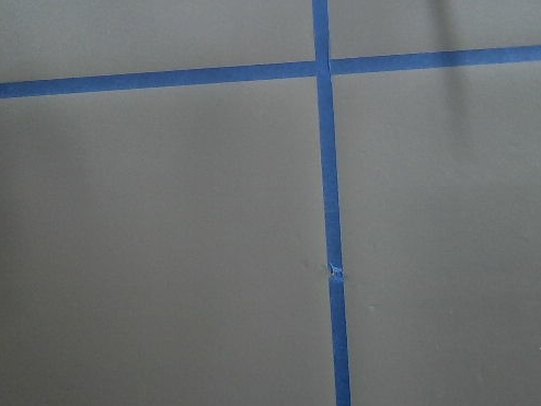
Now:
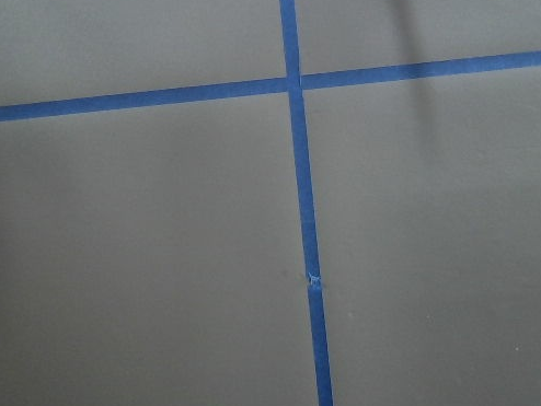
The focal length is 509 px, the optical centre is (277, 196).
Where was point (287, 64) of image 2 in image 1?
[316, 47]
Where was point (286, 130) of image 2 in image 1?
[313, 116]
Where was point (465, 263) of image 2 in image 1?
[492, 259]
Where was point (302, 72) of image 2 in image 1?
[332, 56]
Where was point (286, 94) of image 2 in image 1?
[314, 79]
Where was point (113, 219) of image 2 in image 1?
[131, 202]
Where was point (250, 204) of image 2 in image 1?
[273, 191]
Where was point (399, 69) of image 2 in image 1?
[432, 56]
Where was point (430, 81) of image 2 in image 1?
[465, 70]
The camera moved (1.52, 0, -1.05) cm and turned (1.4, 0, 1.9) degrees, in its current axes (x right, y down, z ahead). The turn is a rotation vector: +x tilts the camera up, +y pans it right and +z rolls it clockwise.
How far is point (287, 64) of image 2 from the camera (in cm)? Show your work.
Match in image 1: (316, 47)
Lens distortion: small
With the camera's turn undone = (316, 47) rotated by (-1.4, 0, -1.9) degrees = (311, 59)
Disparity in x = 311 - 287 = 24 px
Pixels from centre = 311 - 277 = 34 px
Depth = (focal length * move right - pixels from centre * move ahead) / disparity = (509 * 1.52 - 34 * (-1.05)) / 24 = (773.68 - (-35.7)) / 24 = 809.38 / 24 = 33.7 cm
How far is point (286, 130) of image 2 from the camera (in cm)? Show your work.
Match in image 1: (313, 116)
Lens distortion: small
With the camera's turn undone = (313, 116) rotated by (-1.4, 0, -1.9) degrees = (310, 128)
Disparity in x = 310 - 286 = 24 px
Pixels from centre = 310 - 277 = 33 px
Depth = (focal length * move right - pixels from centre * move ahead) / disparity = (509 * 1.52 - 33 * (-1.05)) / 24 = (773.68 - (-34.65)) / 24 = 808.33 / 24 = 33.7 cm
